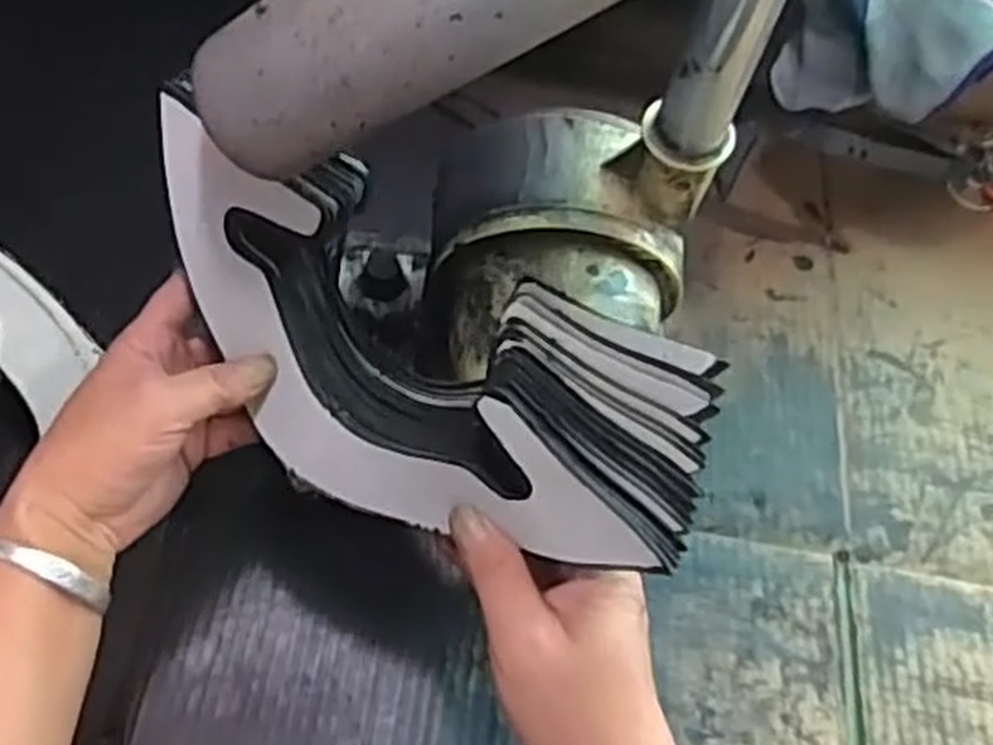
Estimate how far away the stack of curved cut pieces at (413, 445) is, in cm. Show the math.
Edge pixels: (167, 199), (699, 493)
Real size ≈ 25.8 cm
Size in pixels = √((699 - 167)² + (493 - 199)²) = 608 px
Focal length ≈ 1000 px
Distance = focal length × real size / size in pixels = 1000 × 25.8 / 608 = 42.4 cm
